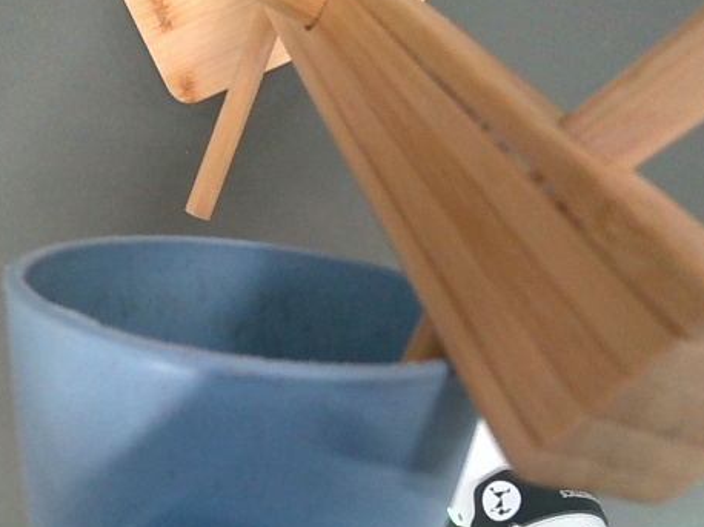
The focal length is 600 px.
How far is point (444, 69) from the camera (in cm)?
9.4
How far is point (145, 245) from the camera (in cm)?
12.7
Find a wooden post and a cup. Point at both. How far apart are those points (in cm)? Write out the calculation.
Wooden post: pixel (506, 275), depth ≈ 7.4 cm
Cup: pixel (231, 506), depth ≈ 7.5 cm
Difference across the image ≈ 4.5 cm
Depth difference = 7.5 - 7.4 = 0.1 cm
Straight-line distance = √(difference across the image² + depth difference²) = √(4.5² + 0.1²) = 4.5 cm
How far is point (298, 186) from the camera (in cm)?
41.6
